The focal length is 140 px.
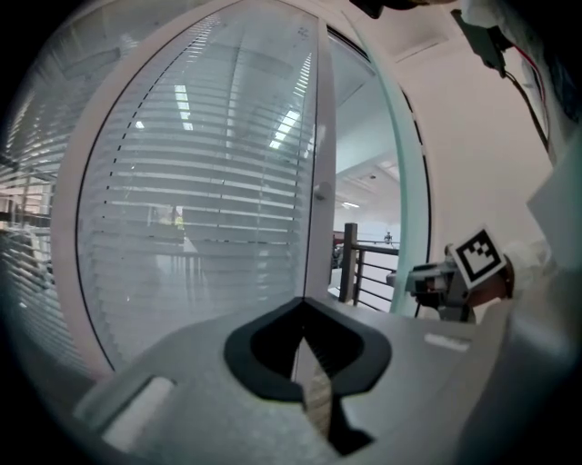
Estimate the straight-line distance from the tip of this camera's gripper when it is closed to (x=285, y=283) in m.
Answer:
0.110

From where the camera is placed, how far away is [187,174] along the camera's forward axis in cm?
14.5

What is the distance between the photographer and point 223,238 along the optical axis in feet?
0.561

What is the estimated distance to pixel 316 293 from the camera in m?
0.229

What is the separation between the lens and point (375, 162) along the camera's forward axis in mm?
1516

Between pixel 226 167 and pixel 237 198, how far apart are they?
1.86 inches

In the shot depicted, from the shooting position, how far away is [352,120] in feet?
5.547

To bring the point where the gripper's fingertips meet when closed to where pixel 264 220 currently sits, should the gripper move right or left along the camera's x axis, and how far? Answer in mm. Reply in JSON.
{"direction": "left", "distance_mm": 55}

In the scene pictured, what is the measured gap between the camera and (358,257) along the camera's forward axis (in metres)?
1.649

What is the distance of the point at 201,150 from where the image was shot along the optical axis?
5.93 inches

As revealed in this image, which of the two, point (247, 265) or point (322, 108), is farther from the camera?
point (322, 108)

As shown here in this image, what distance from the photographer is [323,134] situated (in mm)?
234

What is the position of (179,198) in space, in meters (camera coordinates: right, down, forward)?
(-0.150, -0.041, 0.142)

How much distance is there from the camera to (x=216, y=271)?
16.7 centimetres

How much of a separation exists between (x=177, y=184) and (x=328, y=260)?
0.846ft

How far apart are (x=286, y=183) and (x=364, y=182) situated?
447.1cm

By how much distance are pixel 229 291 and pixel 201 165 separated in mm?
180

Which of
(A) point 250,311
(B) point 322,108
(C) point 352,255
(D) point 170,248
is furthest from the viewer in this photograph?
(C) point 352,255

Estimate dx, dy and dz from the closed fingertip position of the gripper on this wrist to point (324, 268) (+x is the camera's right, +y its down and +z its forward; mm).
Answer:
(41, 14, 124)

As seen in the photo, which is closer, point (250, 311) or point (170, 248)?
point (170, 248)

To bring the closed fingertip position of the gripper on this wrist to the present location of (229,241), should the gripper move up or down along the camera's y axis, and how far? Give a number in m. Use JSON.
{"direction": "up", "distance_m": 0.039}

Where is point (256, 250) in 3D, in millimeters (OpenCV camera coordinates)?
(-57, 29, 192)

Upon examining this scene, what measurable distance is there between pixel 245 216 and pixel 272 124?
6.34 inches

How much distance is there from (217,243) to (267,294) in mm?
107

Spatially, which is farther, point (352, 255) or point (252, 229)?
point (352, 255)

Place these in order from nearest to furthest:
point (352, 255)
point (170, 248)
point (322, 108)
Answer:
point (170, 248) → point (322, 108) → point (352, 255)

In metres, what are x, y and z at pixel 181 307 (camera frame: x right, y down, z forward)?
(-0.159, 0.107, 0.141)
